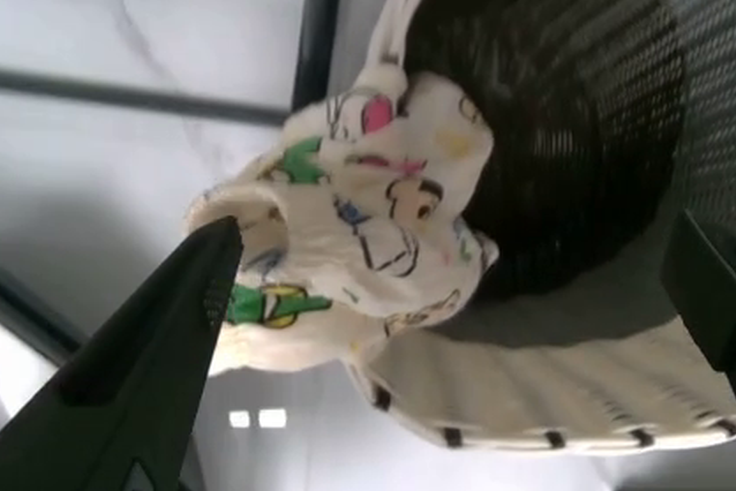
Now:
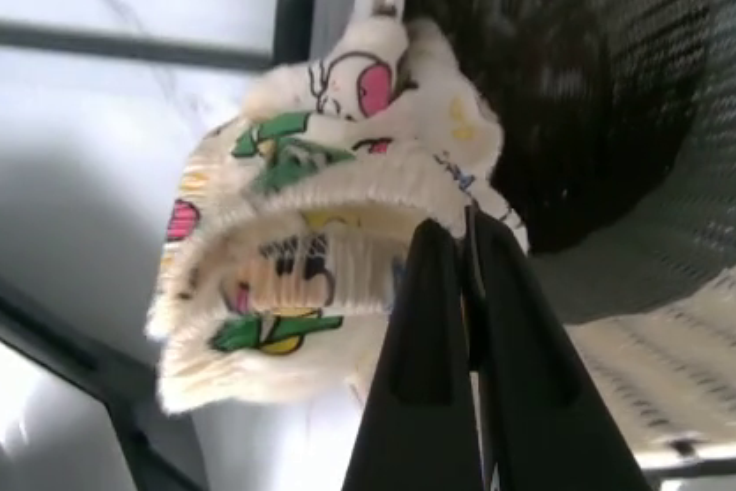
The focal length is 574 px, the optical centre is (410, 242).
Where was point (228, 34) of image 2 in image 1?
[252, 92]
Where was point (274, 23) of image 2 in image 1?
[293, 84]
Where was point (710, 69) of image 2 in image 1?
[686, 130]
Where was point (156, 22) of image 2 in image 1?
[188, 80]
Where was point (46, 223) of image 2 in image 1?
[75, 258]
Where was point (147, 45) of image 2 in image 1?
[179, 100]
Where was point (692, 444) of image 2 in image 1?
[653, 433]
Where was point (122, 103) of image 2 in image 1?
[153, 151]
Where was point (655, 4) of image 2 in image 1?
[638, 73]
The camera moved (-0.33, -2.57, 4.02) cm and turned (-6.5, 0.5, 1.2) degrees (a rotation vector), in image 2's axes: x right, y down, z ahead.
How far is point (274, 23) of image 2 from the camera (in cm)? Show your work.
Same point in image 1: (293, 84)
Lens distortion: small
Corrected for the turn = (293, 84) rotated by (6.5, -0.5, -1.2) degrees = (279, 14)
Shift in y = 14 - 23 = -9 px, too small to triangulate
Estimated depth ≈ 58.4 cm
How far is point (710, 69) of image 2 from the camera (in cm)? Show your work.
Same point in image 1: (686, 130)
Lens distortion: small
Corrected for the turn = (686, 130) rotated by (6.5, -0.5, -1.2) degrees = (685, 55)
Shift in x = 685 - 710 = -25 px
Pixels from centre = 685 - 410 = 275 px
Depth = (focal length × move right - pixels from centre × move ahead) / shift = (574 × (-0.33) - 275 × 4.02) / (-25) = (-189.42 - 1105.5) / (-25) = -1294.92 / (-25) = 51.8 cm
